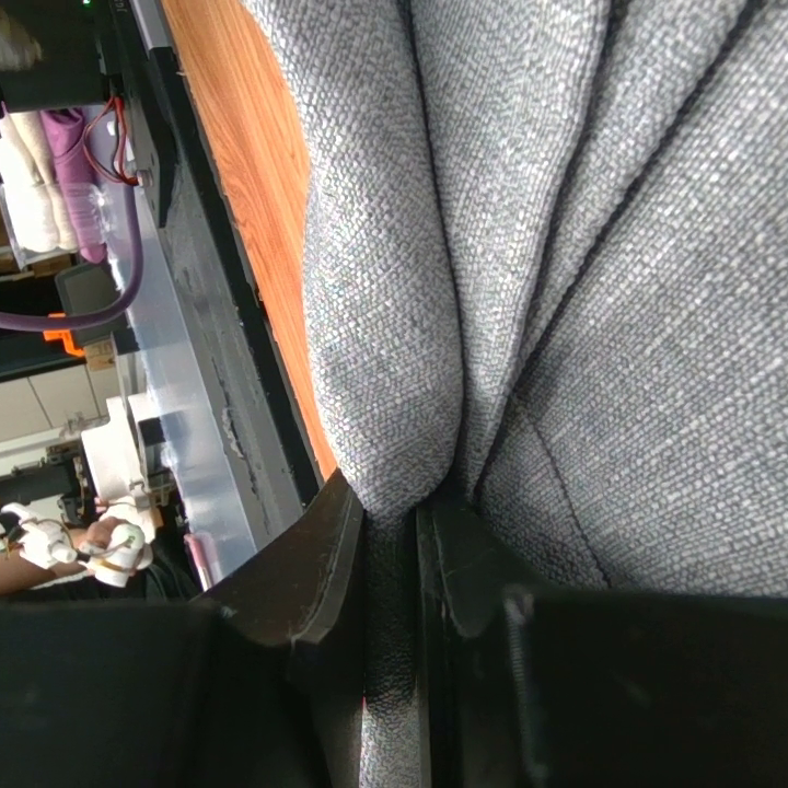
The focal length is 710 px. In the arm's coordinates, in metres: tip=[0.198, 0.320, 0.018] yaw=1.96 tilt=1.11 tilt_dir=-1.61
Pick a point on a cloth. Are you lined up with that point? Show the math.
Cloth: at (705, 247)
Where the gripper would land if it went straight down: (436, 457)
Gap right in the picture ≈ 0.059 m
Gap up in the picture ≈ 0.062 m
Picture right, in the arm's axes = (cos(yaw), sin(yaw)) = (cos(1.96), sin(1.96)) = (-0.379, 0.925)
Picture up, in the arm's axes = (-sin(yaw), cos(yaw)) = (-0.925, -0.379)
Move = gap right × picture right + gap up × picture up = 0.059 × (-0.379, 0.925) + 0.062 × (-0.925, -0.379) = (-0.080, 0.031) m
New position = tip + move = (0.198, 0.320) + (-0.080, 0.031) = (0.118, 0.351) m
Length of the move = √((-0.080)² + 0.031²) = 0.086 m
Lined up (within 0.02 m)? 0.086 ≥ 0.02, so no
